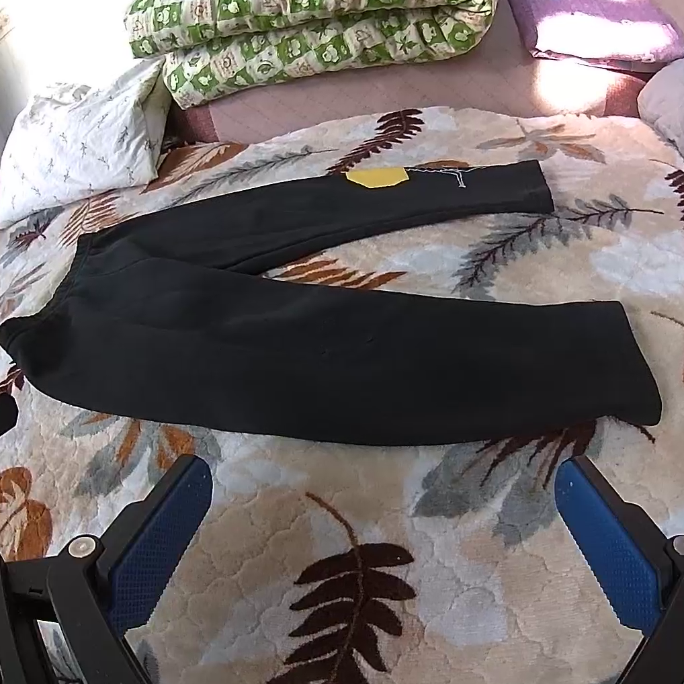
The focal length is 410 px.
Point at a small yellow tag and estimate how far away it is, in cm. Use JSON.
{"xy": [375, 178], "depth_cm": 41.8}
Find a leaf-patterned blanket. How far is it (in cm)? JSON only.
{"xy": [353, 596], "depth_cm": 17.2}
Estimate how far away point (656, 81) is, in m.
0.41
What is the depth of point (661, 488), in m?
0.18
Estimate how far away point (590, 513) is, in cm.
8.7
